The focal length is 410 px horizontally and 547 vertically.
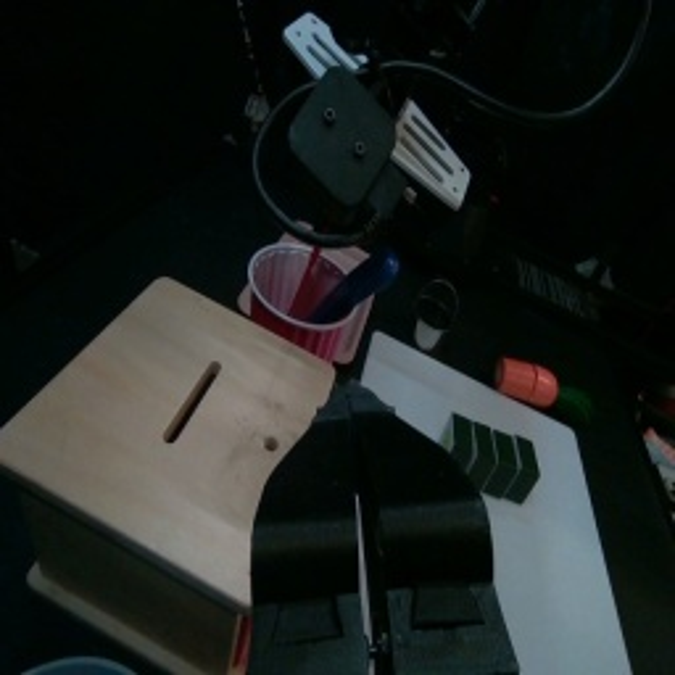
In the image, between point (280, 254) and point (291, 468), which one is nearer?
point (291, 468)

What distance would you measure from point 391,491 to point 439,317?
463mm

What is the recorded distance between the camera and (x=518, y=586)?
7.2 centimetres

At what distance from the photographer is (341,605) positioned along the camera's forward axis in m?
0.070

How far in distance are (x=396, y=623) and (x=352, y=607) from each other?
1.1cm

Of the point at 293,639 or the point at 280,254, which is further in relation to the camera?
the point at 280,254

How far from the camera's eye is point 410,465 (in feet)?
0.301

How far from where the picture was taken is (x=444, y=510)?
0.076 metres

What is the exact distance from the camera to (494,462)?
1.248 feet

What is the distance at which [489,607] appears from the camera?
70 mm

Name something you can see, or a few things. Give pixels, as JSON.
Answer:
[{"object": "wooden box", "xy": [185, 423]}]

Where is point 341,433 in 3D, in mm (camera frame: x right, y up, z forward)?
(0, -19, 108)

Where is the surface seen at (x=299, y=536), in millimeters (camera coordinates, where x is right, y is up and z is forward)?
(-7, -26, 72)

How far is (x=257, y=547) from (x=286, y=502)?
1.1 centimetres

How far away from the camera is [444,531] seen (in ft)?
0.239

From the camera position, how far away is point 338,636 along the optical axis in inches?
2.64
